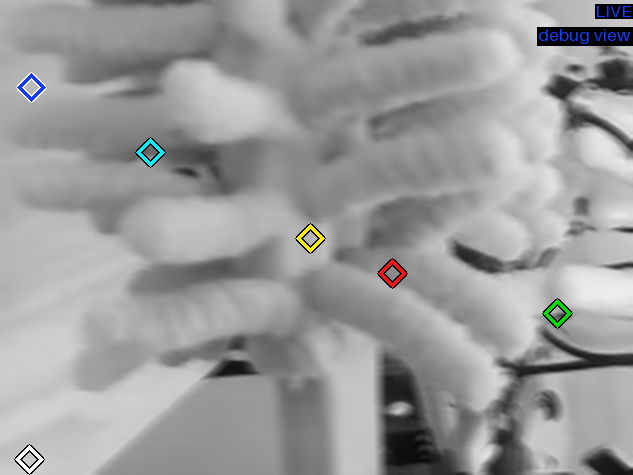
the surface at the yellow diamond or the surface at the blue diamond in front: surface at the yellow diamond
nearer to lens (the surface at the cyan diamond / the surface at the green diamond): surface at the cyan diamond
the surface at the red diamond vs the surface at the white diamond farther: surface at the white diamond
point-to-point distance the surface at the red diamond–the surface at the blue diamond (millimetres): 138
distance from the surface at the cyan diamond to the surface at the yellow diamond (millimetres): 23
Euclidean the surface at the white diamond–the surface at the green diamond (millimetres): 1830
